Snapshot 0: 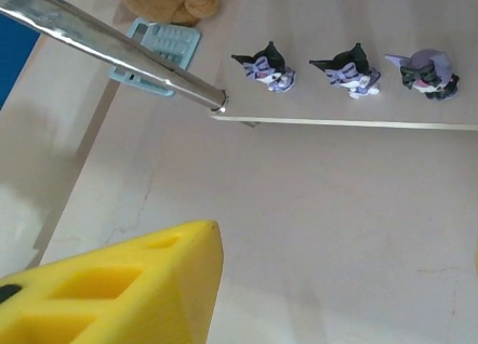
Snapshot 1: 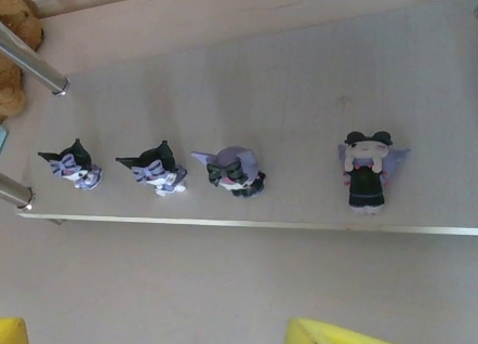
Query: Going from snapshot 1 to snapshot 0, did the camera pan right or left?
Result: left
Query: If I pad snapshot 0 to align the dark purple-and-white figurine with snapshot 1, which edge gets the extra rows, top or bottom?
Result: top
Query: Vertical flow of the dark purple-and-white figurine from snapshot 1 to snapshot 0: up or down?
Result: up
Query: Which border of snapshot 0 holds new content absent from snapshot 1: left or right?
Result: left
